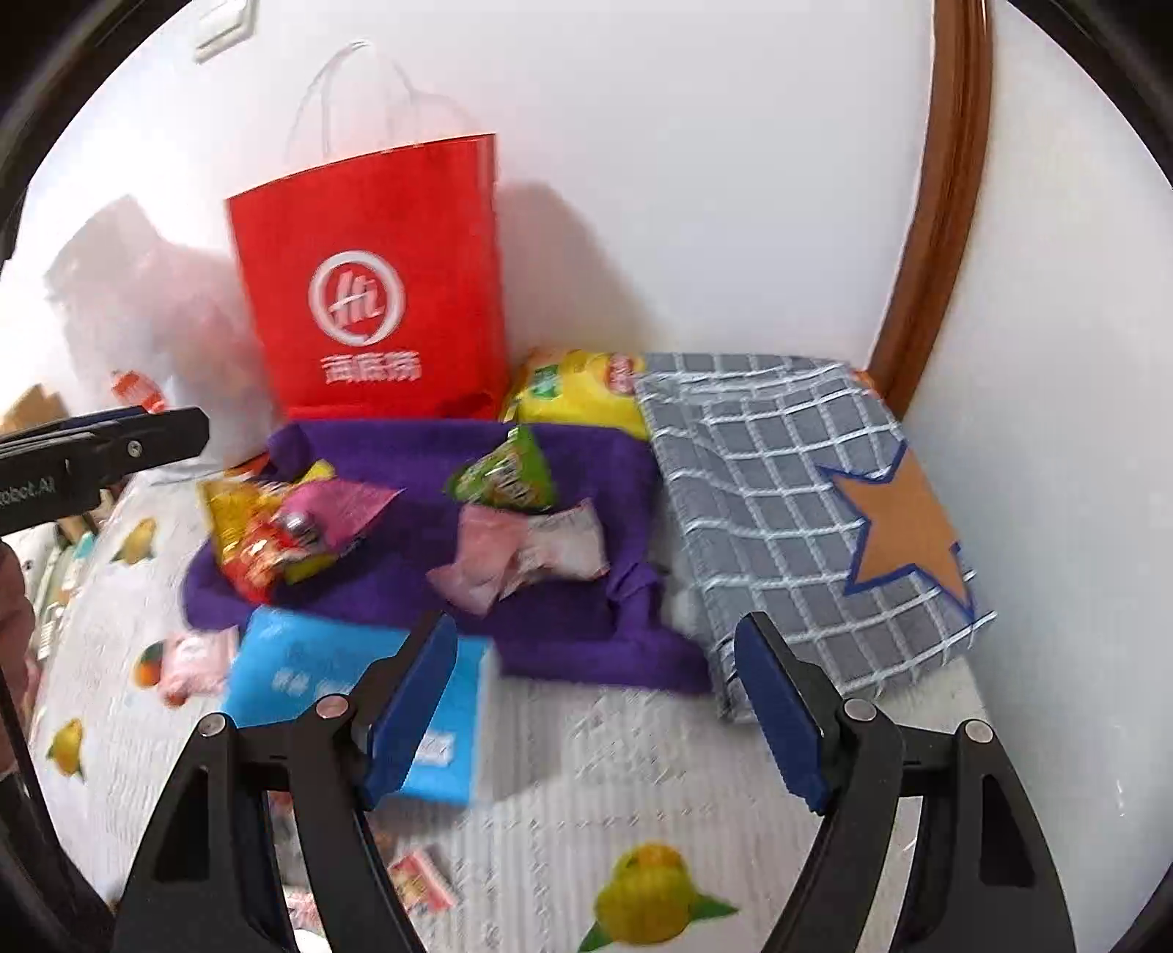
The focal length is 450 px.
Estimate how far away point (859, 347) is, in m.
0.491
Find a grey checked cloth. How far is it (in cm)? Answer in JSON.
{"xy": [743, 428], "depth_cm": 39.5}
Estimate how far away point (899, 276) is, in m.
0.410
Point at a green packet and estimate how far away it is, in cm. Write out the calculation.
Position in the image: (511, 478)
Edge pixels: (485, 456), (529, 511)
Size in the image = sqrt((529 - 485)^2 + (511 - 456)^2) = 70 px
Physical size: about 5.3 cm
Distance = focal length * physical size / size in the image = 450 * 5.3 / 70 = 34.1 cm
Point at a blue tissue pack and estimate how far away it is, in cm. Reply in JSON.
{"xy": [295, 660], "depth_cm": 19.2}
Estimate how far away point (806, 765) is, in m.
0.063
